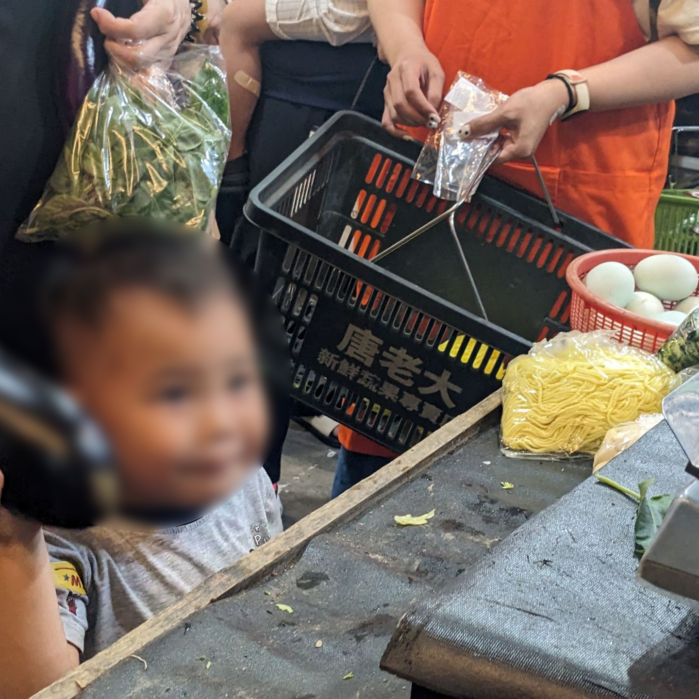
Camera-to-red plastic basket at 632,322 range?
I'd say 1.5 m.
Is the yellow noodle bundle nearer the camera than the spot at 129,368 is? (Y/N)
N
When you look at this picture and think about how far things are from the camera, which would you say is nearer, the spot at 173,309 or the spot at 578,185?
It looks like the spot at 173,309 is nearer.
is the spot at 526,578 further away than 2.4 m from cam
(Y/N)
N
